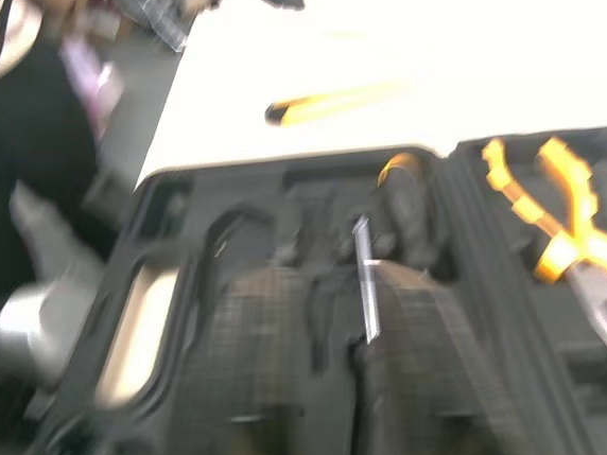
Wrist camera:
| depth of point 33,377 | 0.319 metres |
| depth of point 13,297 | 0.360 metres |
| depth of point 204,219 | 0.250 metres |
